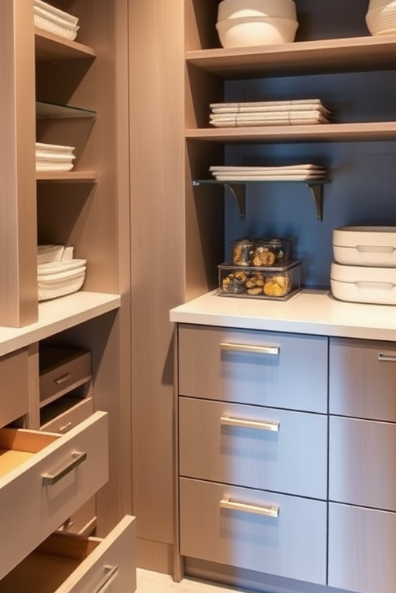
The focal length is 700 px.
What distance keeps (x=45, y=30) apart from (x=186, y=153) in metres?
0.58

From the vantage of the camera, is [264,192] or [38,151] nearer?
[38,151]

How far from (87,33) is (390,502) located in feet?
5.72

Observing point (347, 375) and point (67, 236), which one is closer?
point (347, 375)

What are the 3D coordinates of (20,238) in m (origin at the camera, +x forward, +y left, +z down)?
(1.82, 0.47, -0.16)

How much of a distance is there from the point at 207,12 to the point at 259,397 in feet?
4.37

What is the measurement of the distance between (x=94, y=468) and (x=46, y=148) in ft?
3.16

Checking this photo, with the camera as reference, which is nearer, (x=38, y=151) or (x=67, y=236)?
(x=38, y=151)

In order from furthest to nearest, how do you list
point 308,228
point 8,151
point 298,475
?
point 308,228 > point 298,475 > point 8,151

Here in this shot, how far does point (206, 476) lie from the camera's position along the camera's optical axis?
2250 mm

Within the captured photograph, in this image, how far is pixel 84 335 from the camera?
7.94ft

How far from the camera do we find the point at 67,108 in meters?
2.20

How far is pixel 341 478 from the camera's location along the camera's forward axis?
2.09 metres

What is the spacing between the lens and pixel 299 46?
2.06 metres

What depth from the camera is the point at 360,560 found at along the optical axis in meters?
2.10

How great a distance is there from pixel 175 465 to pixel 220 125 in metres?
1.12

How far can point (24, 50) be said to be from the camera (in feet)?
5.84

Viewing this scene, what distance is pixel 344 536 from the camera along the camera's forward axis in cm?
211

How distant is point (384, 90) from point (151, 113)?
2.72 ft

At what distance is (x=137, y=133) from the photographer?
2.27 metres

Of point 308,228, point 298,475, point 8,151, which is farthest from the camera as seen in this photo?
point 308,228

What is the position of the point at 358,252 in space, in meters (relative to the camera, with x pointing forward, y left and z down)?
(2.24, -0.51, -0.14)

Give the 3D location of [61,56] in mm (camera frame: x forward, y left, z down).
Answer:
(2259, 458, -807)
